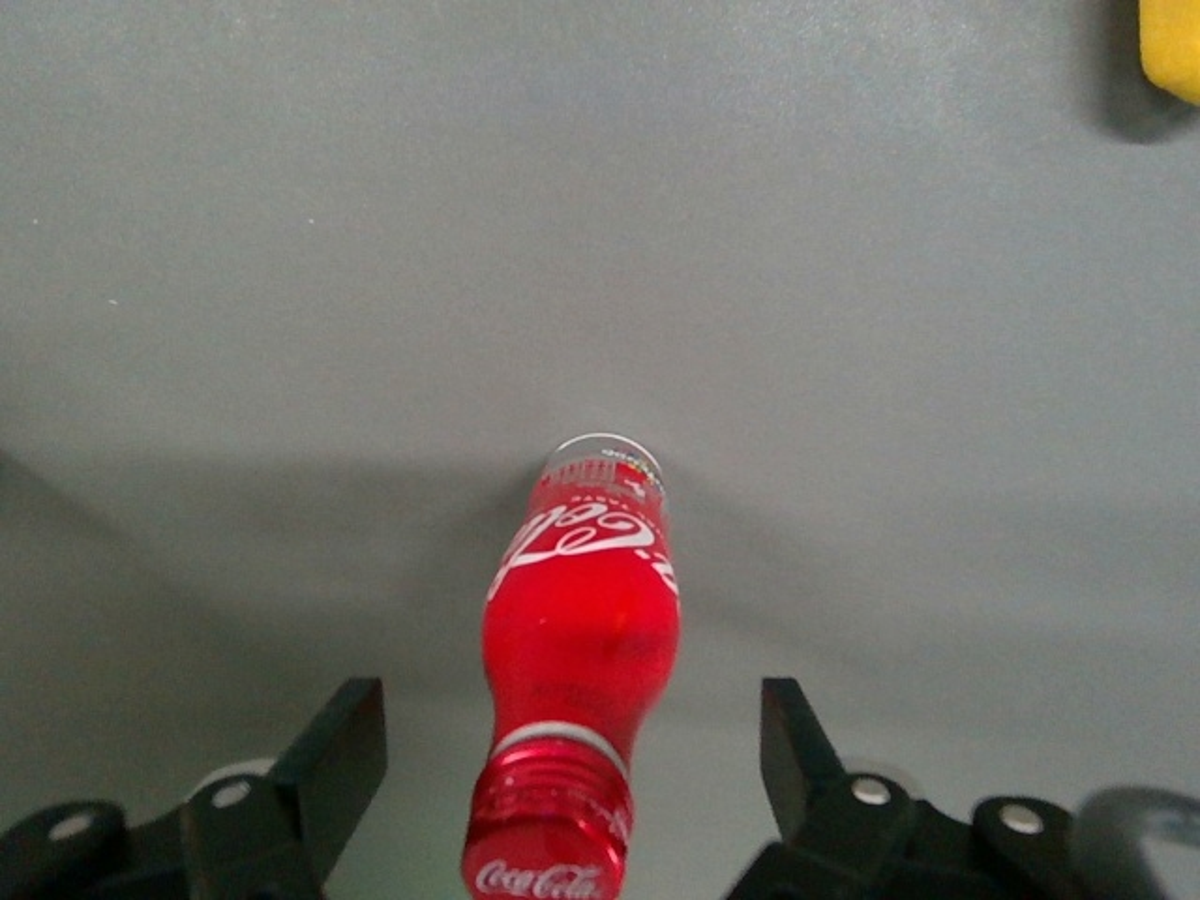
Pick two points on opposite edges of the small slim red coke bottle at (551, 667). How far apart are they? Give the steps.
Physical size ≈ 4.2 cm
Endpoints: (485, 662), (668, 678)
Size in pixels = √((668 − 485)² + (678 − 662)²) = 184 px
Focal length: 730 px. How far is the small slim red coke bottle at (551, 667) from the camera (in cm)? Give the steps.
Distance from the camera = focal length × physical size / size in pixels = 730 × 4.2 / 184 = 16.7 cm
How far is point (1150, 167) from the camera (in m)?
0.257
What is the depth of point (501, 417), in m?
0.284
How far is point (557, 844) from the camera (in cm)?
11.7
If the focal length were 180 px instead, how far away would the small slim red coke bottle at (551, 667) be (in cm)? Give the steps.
Distance from the camera = focal length × physical size / size in pixels = 180 × 4.2 / 184 = 4.1 cm
